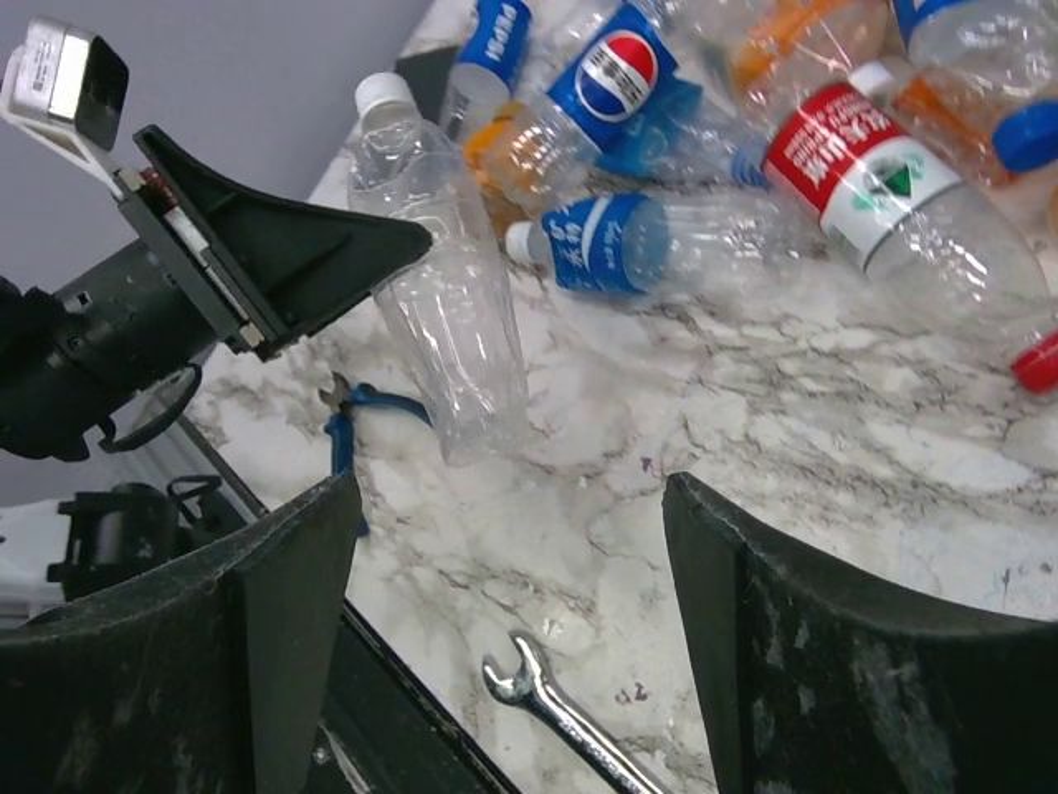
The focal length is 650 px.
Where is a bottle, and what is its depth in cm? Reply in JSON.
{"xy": [447, 306], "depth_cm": 30.5}
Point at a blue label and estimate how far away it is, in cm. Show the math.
Position in the image: (619, 70)
Opposite edges: (574, 120), (654, 32)
Apparent size = √((654 − 574)² + (120 − 32)²) = 119 px
Real size ≈ 7.1 cm
Depth = focal length × real size ÷ apparent size = 650 × 7.1 ÷ 119 = 38.8 cm
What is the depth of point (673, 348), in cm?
43.2
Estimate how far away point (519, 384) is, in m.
0.320
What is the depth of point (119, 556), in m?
0.449
